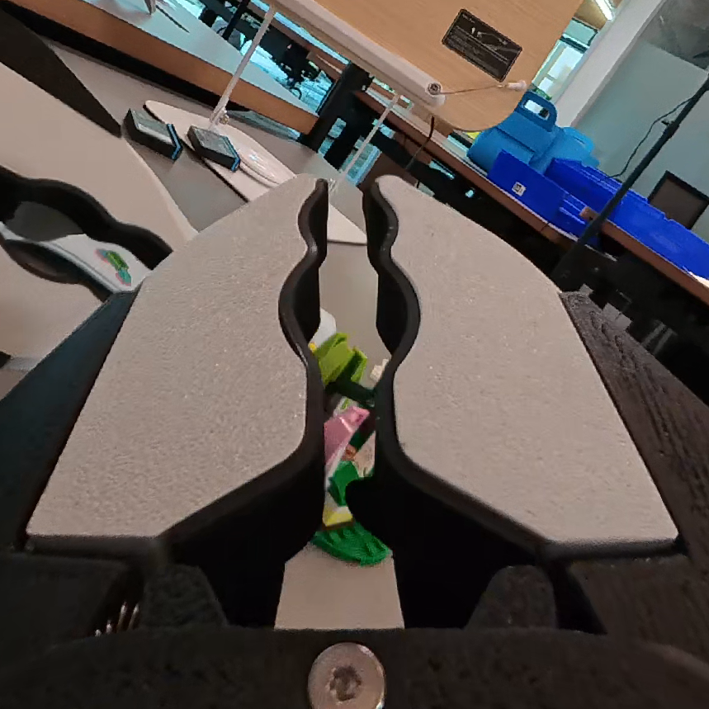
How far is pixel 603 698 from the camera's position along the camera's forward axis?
2.18 inches

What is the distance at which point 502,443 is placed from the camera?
0.077 meters

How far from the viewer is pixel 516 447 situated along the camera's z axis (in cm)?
7.6

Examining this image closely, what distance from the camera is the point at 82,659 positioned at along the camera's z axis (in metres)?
0.057

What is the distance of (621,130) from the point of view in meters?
3.817

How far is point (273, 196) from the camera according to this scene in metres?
0.113

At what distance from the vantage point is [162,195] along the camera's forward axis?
19.2 cm

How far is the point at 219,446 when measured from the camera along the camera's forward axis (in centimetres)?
7.6

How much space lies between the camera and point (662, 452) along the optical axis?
0.076m
